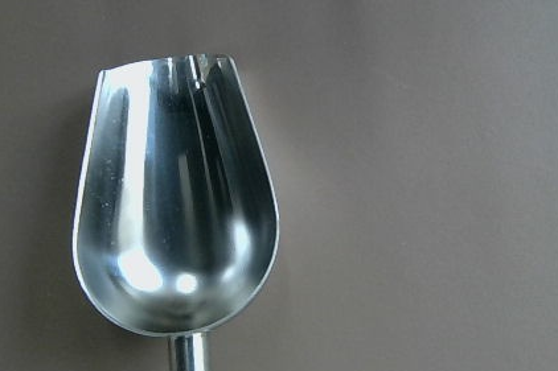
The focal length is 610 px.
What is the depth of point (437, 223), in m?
0.315
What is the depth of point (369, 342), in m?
0.313
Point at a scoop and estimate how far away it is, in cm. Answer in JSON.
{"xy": [177, 223], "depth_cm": 29.6}
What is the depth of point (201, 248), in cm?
29.4
